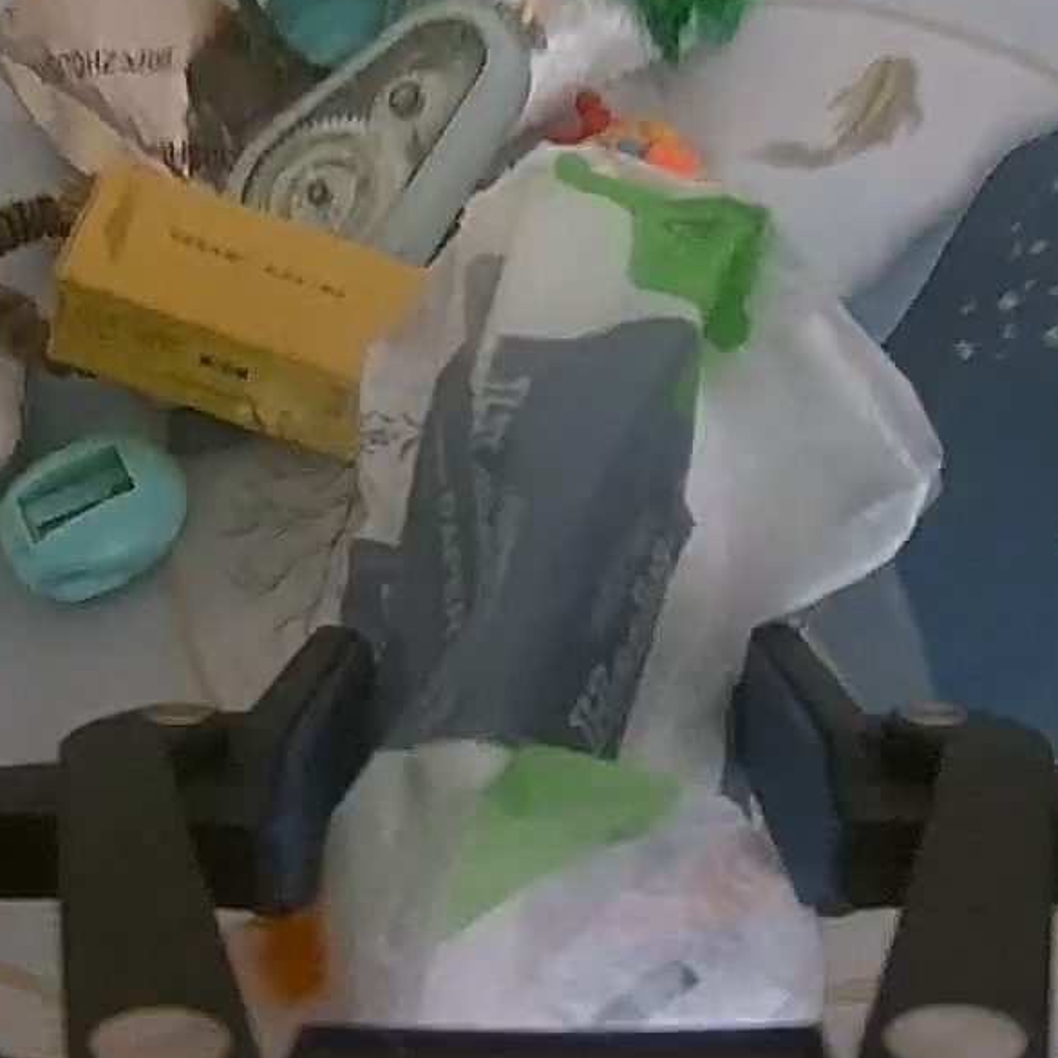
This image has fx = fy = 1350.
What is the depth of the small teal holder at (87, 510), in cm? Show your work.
True span: about 3.0 cm
Opposite edges: (64, 446), (126, 587)
Apparent span = sqrt((126 - 64)^2 + (587 - 446)^2) = 154 px
Distance from the camera = focal length * true span / apparent span = 1350 * 3.0 / 154 = 26.3 cm
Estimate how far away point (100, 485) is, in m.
0.254
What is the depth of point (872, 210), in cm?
29.8
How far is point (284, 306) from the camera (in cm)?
24.7
